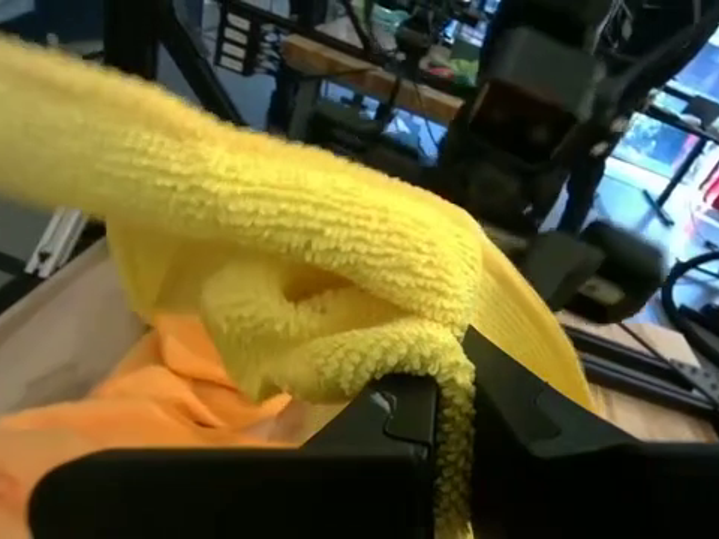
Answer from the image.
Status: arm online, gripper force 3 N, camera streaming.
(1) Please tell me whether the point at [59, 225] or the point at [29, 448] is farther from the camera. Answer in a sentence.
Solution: The point at [59, 225] is more distant.
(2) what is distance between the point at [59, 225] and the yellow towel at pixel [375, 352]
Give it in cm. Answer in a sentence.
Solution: My estimate is 47.4 cm.
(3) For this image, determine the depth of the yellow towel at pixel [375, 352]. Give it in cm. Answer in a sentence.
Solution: The camera is 8.2 cm from the yellow towel at pixel [375, 352].
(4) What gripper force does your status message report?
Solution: 3 N
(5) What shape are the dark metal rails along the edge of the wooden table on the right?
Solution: Long and straight
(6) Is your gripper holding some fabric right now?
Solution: Yes, it is.
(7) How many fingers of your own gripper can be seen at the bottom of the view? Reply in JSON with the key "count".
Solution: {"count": 2}
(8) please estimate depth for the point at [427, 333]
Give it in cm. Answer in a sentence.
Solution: That's 8.5 cm.
